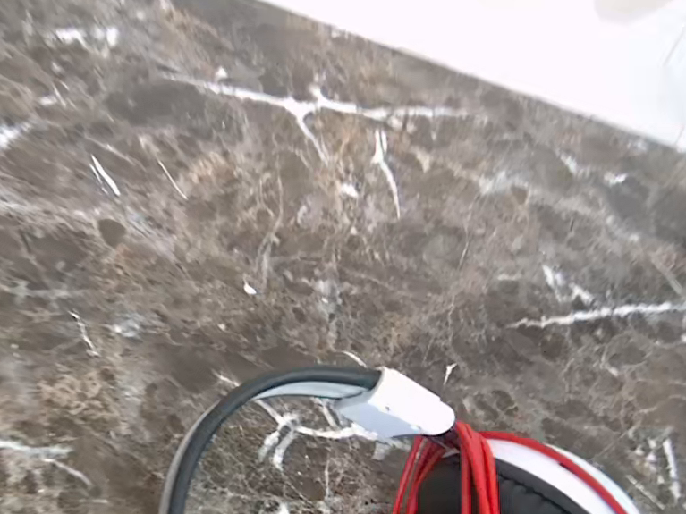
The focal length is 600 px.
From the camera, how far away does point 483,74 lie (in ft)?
1.953

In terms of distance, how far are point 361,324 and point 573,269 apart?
8.10 inches

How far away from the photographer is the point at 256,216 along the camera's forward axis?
1.250ft

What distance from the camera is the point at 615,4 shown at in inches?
22.49

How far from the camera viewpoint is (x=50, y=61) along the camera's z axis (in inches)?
13.73

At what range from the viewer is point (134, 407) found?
277 millimetres

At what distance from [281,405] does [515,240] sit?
24.6 centimetres

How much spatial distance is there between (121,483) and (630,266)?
1.461 feet

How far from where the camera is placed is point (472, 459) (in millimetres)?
279

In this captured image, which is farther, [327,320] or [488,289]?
[488,289]

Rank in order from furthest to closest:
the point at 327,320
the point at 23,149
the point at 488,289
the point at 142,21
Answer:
the point at 488,289
the point at 142,21
the point at 327,320
the point at 23,149

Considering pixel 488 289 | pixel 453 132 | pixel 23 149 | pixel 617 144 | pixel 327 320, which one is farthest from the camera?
pixel 617 144

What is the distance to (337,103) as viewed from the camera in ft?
1.562

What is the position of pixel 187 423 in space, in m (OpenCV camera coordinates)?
(-0.075, 0.077, 0.290)

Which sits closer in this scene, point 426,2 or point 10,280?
point 10,280

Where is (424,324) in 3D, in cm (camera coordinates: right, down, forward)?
(4.6, 4.2, 41.6)

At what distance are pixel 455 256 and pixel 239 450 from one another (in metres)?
0.222

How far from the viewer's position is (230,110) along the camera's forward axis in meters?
0.413

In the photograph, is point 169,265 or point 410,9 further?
point 410,9

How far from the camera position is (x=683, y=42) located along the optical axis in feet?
2.009

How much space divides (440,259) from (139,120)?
0.219 meters

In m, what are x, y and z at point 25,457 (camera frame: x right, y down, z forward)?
(-0.138, 0.083, 0.235)

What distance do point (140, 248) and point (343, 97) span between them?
8.48 inches
